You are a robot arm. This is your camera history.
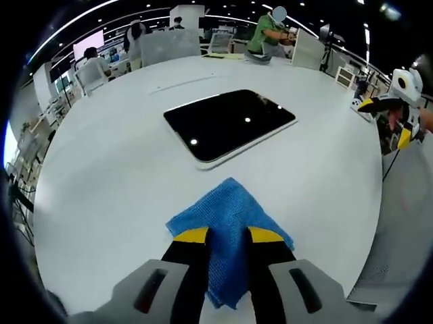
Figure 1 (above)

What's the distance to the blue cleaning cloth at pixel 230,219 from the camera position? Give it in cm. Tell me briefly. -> It's about 11.9 cm away.
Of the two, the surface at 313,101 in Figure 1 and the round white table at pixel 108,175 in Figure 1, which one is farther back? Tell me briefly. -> The surface at 313,101 in Figure 1 is more distant.
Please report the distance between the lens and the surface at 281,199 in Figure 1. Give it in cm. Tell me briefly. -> Its depth is about 15.5 cm.
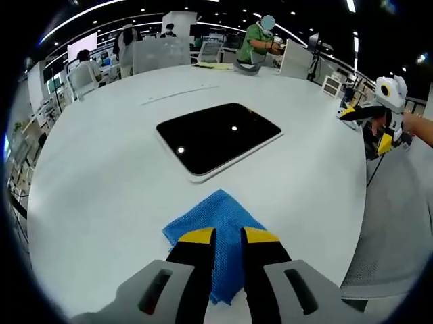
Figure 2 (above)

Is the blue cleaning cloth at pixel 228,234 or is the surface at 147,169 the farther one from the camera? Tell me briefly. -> The surface at 147,169 is the more distant one.
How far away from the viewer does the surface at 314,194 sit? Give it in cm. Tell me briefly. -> It's about 19.7 cm away.
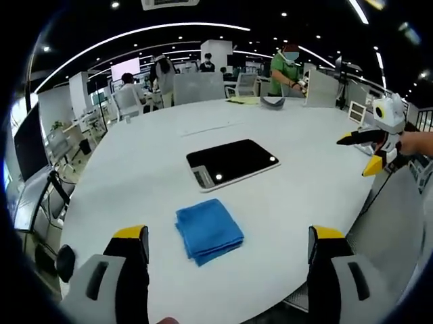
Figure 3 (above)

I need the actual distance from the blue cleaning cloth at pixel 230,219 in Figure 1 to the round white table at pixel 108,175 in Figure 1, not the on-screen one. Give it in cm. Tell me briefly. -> Looks like 18.4 cm.
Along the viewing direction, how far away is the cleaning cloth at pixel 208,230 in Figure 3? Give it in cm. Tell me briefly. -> The camera is 21.3 cm from the cleaning cloth at pixel 208,230 in Figure 3.
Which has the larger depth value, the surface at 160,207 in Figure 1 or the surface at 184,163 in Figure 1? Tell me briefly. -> I'd go with the surface at 184,163 in Figure 1.
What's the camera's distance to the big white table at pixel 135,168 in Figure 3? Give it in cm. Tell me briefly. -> About 37.7 cm.
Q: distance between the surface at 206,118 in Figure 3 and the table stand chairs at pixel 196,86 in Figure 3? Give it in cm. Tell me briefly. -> Approximately 59.7 cm.
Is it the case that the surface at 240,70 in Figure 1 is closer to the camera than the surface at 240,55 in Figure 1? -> yep
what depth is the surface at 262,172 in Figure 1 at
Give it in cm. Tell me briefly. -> Looks like 17.7 cm.
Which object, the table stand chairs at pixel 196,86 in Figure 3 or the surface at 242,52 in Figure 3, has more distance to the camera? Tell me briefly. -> That's the surface at 242,52 in Figure 3.
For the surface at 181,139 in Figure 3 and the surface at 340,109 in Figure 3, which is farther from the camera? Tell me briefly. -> I'd go with the surface at 340,109 in Figure 3.
